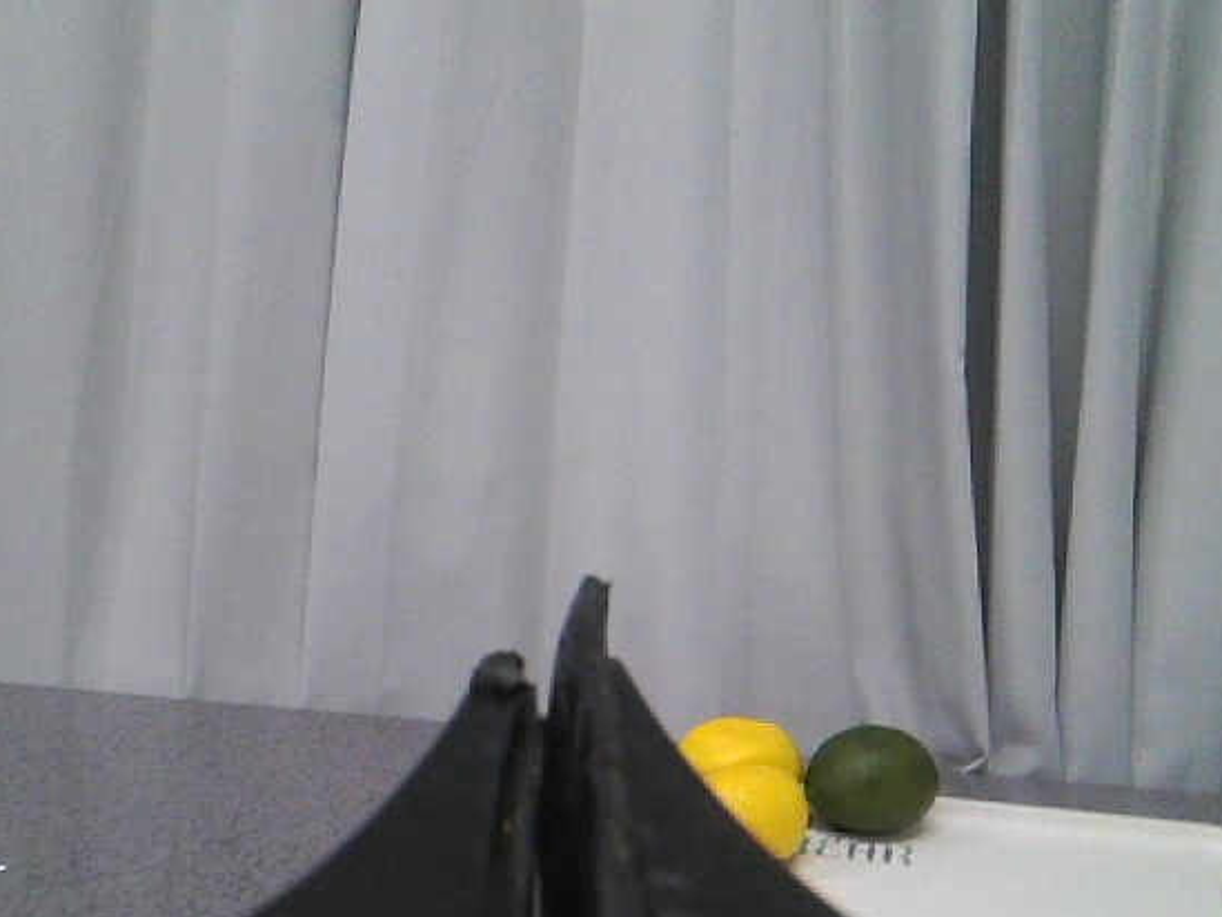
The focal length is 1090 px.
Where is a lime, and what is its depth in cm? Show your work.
Location: (875, 777)
Edges: (806, 779), (938, 779)
Span in pixels = 938 − 806 = 132 px
Real span ≈ 7.9 cm
Distance from the camera = focal length × real span ÷ span in pixels = 1090 × 7.9 ÷ 132 = 65.2 cm
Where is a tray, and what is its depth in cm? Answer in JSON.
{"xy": [1091, 911], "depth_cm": 61.2}
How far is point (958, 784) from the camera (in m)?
0.804
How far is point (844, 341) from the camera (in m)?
0.800
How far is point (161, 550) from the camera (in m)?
0.835
